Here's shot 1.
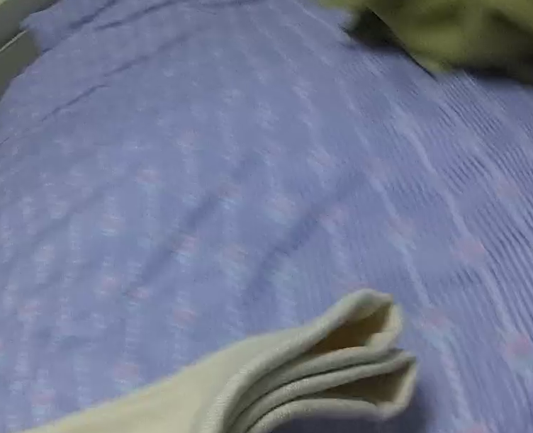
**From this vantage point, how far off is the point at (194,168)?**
20.0 inches

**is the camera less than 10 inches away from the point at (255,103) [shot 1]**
no

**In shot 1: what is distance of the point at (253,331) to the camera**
12.3 inches

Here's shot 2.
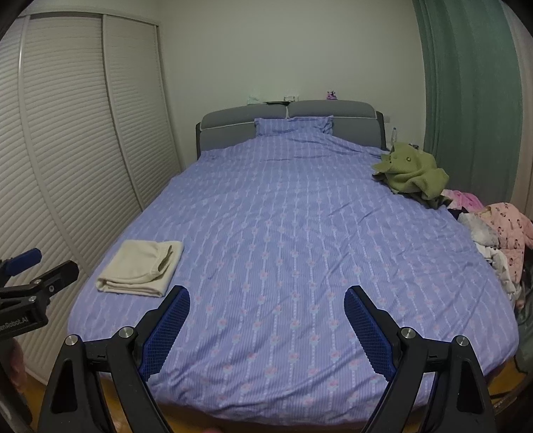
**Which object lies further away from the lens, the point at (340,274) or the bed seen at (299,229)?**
the bed seen at (299,229)

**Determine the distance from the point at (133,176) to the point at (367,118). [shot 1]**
11.8 inches

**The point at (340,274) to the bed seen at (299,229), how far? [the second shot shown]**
10.0 inches

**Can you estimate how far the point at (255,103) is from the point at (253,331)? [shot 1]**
14.2 inches

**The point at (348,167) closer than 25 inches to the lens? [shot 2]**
no

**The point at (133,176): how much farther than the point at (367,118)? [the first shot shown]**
3.4 inches

